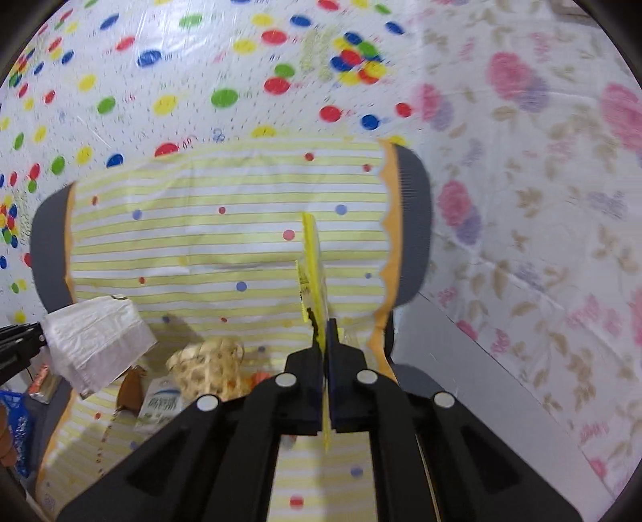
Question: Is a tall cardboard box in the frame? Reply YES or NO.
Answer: NO

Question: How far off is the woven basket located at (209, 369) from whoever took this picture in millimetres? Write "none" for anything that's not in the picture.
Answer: Close to 215 mm.

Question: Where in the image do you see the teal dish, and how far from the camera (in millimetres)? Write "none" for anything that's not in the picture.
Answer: none

